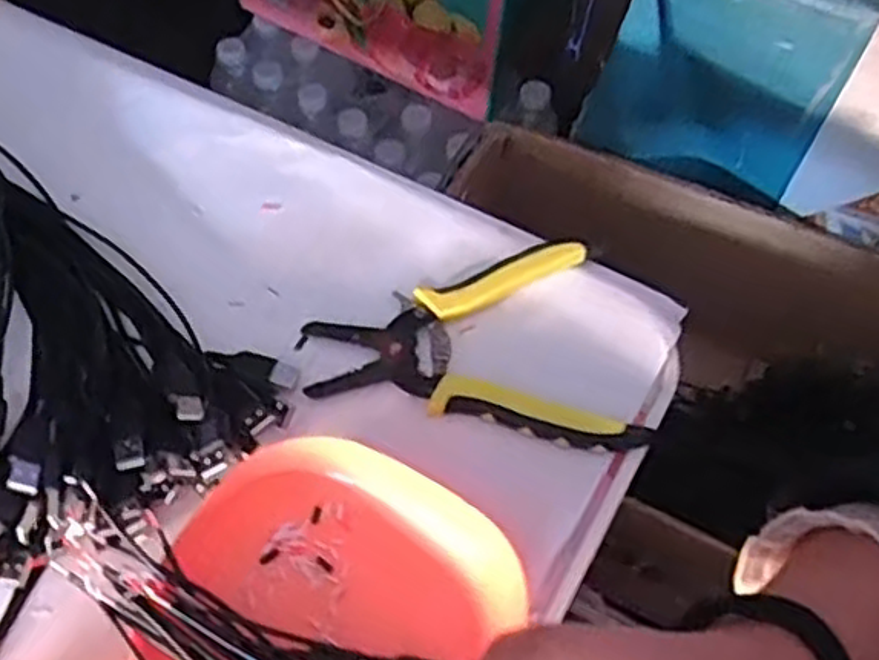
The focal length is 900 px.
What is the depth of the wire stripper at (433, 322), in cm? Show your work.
Endpoints: (301, 331), (653, 436)
Actual span ≈ 18.2 cm
Span in the image = √((653 − 301)² + (436 − 331)²) = 367 px
Depth = focal length × actual span ÷ span in the image = 900 × 18.2 ÷ 367 = 44.6 cm
